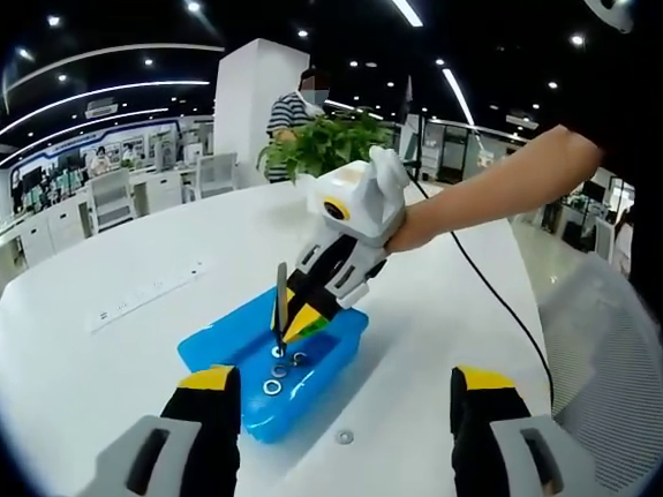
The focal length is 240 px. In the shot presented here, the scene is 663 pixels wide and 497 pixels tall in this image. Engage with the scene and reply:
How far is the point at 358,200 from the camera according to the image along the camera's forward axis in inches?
7.51

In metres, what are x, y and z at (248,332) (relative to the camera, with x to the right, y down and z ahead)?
(-0.098, 0.097, 0.260)

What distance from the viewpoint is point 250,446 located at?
15.0 cm

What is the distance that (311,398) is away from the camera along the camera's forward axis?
0.194 metres

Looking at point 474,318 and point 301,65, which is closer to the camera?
point 474,318

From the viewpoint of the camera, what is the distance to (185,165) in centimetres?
248.5

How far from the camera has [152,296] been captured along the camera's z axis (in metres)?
0.324

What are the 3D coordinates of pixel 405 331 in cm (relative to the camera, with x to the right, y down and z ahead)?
(9.8, 11.0, 30.1)

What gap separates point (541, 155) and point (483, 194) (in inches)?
3.29

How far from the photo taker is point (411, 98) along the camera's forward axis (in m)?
1.635

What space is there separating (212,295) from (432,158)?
20.735 ft

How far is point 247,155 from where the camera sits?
2.858 m

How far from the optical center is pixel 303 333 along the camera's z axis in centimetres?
22.3

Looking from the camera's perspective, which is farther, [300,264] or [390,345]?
[390,345]

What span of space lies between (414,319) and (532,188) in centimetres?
23.5

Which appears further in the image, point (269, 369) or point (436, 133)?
point (436, 133)

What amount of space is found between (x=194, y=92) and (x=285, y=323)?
5.738 metres

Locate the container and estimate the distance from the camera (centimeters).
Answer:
[230,344], 23.9 centimeters
